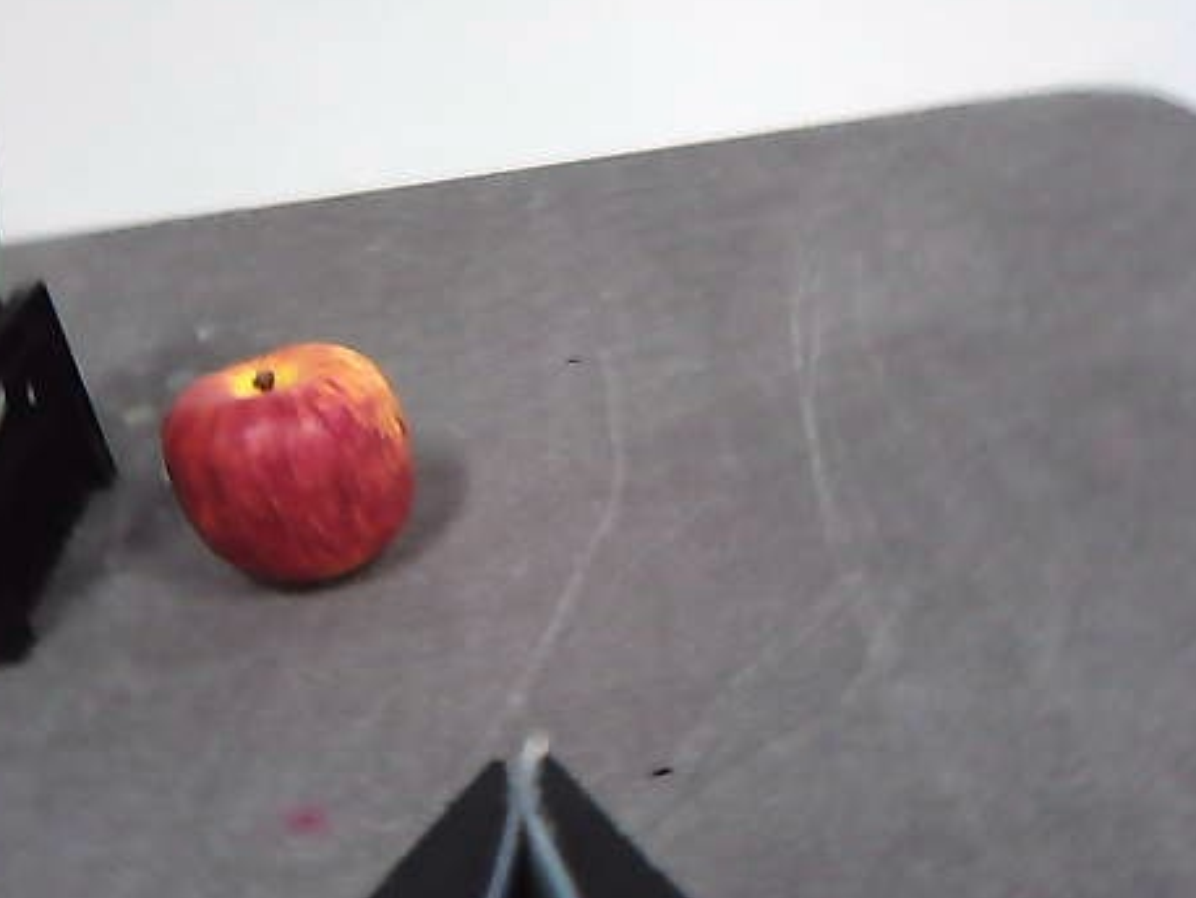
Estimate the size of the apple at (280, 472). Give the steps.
True span: about 7.2 cm
Endpoints: (183, 509), (406, 426)
Span in the image = sqrt((406 - 183)^2 + (509 - 426)^2) = 238 px
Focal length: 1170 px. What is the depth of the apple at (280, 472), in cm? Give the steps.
Depth = focal length * true span / span in the image = 1170 * 7.2 / 238 = 35.4 cm
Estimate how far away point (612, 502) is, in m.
0.40
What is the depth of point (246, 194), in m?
0.72
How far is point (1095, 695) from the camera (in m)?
0.29
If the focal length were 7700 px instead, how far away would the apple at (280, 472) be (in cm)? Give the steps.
Depth = focal length * true span / span in the image = 7700 * 7.2 / 238 = 232.9 cm
